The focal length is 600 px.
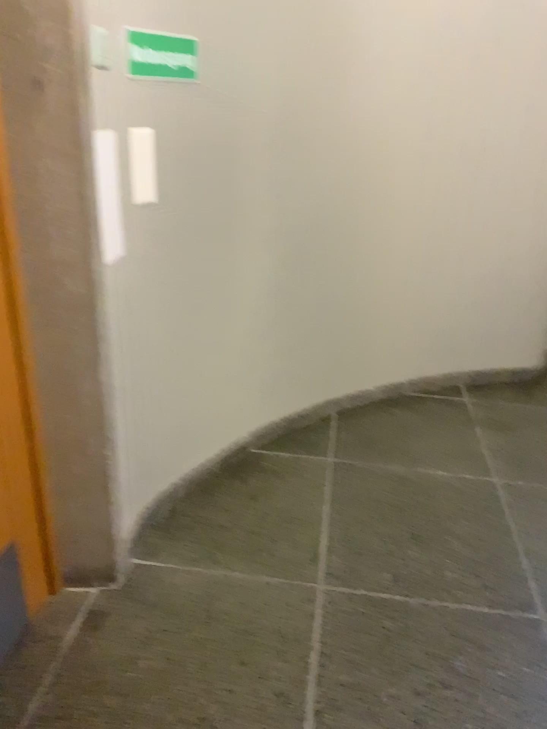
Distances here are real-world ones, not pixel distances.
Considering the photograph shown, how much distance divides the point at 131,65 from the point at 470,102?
1710 millimetres

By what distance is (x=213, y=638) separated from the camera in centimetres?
169

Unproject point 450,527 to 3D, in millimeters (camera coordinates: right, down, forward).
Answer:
(644, 617, 2186)

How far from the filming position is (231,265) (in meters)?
2.22

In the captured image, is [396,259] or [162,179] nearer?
[162,179]

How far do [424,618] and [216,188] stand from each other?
4.98ft

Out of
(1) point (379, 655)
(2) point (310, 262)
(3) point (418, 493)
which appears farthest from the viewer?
(2) point (310, 262)

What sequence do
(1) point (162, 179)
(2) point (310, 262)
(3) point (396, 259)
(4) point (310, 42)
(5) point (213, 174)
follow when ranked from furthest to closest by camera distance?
(3) point (396, 259) → (2) point (310, 262) → (4) point (310, 42) → (5) point (213, 174) → (1) point (162, 179)

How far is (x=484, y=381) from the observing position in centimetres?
333

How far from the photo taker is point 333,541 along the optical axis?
6.83 ft

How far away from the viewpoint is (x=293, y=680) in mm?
1575

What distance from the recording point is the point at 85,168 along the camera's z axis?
139 cm

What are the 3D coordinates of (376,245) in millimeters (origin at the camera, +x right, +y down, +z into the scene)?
(474, -511, 2760)

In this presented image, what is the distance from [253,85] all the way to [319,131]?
0.39 meters

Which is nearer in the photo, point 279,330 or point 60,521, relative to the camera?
point 60,521

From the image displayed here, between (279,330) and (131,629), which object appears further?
(279,330)

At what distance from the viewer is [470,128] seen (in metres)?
2.76

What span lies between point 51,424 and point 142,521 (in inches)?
25.4

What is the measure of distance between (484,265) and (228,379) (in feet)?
5.08

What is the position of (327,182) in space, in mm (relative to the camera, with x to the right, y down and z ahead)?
(226, -713, 2467)

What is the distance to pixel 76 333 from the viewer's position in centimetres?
152

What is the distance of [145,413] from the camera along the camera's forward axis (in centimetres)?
203

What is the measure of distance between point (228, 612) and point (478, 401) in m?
1.89
